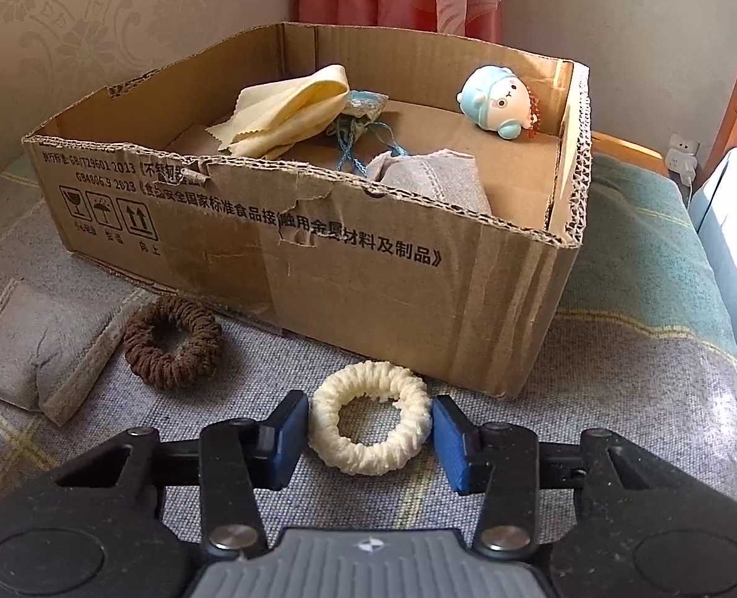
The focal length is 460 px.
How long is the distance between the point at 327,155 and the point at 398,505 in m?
0.193

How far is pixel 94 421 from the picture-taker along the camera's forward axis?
15.8 centimetres

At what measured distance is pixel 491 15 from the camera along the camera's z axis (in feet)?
2.460

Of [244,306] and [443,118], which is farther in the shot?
[443,118]

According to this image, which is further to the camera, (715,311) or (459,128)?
(459,128)

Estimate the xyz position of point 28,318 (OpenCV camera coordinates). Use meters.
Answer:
(-0.162, 0.009, 0.175)

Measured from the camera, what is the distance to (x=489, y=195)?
0.230m

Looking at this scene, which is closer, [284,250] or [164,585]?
[164,585]

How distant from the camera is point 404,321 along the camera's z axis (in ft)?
0.497

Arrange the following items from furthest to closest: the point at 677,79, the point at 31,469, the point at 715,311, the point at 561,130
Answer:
the point at 677,79 > the point at 561,130 > the point at 715,311 > the point at 31,469

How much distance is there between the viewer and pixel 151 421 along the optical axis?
160 mm

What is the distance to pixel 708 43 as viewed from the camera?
2.420 ft

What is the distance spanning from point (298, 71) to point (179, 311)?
10.59 inches

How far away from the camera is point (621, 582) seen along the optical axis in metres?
0.042

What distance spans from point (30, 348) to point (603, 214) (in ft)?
1.056

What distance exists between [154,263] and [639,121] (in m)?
1.179

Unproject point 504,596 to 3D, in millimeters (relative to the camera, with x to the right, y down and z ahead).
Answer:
(15, 34, 43)

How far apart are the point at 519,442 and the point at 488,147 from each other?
242 mm

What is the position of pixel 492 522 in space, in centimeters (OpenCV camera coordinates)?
(1.8, 3.3, 6.1)

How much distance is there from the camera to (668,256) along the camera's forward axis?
232mm

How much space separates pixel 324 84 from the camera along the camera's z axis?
226mm

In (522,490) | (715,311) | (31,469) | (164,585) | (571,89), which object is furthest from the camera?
(571,89)

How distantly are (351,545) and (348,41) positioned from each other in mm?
363
